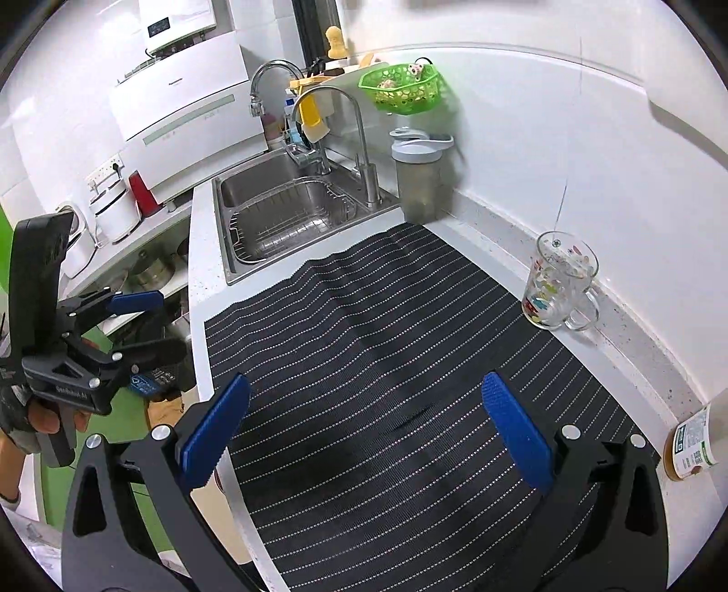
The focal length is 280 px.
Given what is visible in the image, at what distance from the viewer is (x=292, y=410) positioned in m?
0.309

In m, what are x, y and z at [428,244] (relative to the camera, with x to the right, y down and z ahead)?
(0.113, -0.088, 0.475)

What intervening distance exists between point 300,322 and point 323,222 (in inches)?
18.89

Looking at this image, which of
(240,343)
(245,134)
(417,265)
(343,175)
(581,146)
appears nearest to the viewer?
(581,146)

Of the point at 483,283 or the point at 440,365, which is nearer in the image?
the point at 440,365

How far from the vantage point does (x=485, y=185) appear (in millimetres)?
417

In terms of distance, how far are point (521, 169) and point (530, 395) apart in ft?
1.009

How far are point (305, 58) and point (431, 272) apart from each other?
1183 mm

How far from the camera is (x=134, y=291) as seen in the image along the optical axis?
1204mm

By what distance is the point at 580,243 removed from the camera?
0.284 metres

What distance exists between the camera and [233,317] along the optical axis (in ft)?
1.393

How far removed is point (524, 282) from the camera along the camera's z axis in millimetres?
388

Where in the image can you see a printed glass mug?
(562, 287)

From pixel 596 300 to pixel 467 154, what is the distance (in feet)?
1.030

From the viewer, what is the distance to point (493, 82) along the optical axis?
10.84 inches

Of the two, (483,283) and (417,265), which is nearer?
(483,283)

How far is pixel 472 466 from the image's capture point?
236 mm

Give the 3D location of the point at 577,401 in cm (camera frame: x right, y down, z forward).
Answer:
(26.2, 13.1, 25.1)

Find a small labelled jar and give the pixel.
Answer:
(690, 451)
